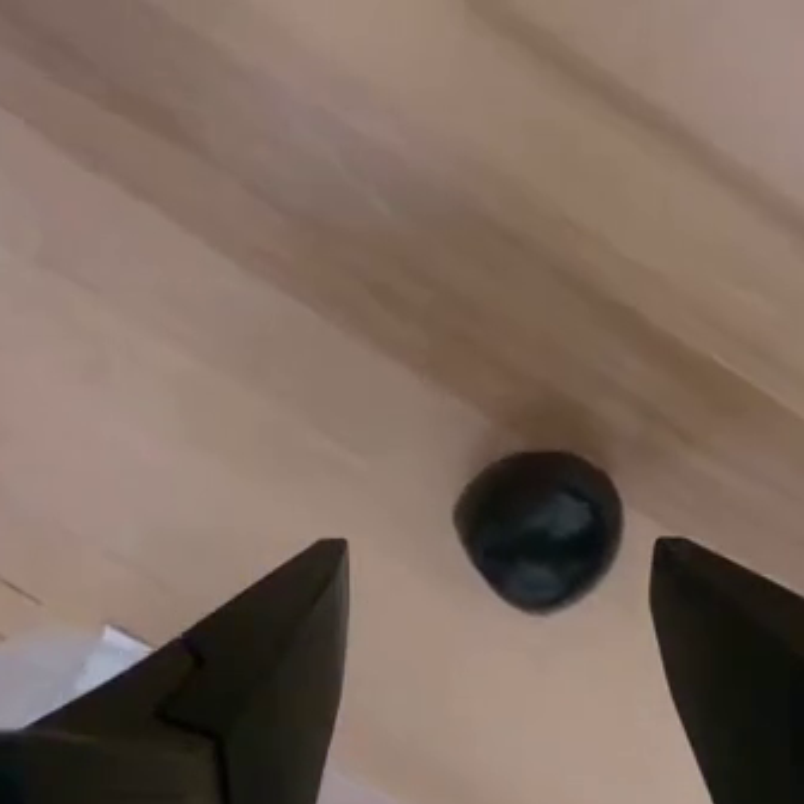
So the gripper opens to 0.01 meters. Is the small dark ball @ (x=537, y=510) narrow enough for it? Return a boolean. false
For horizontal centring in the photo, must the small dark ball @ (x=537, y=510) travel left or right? left
